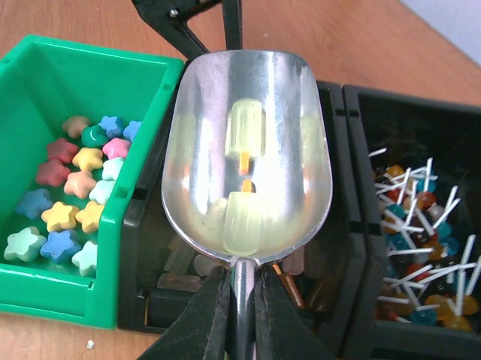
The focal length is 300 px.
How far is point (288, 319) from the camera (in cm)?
6.2
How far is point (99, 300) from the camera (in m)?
0.15
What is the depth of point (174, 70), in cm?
21.4
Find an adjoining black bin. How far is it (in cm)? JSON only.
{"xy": [422, 129], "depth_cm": 23.8}
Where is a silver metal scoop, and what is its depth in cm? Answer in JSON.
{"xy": [248, 179], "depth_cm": 10.9}
